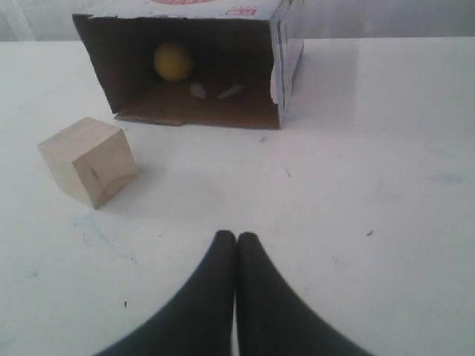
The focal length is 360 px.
Prompt: From the camera's view, compared with the box near (245, 44), is the yellow tennis ball right or left?
[1] left
[2] right
Response: [1] left

Prompt: width of the yellow tennis ball more than 1.6 inches?
[1] No
[2] Yes
Response: [2] Yes

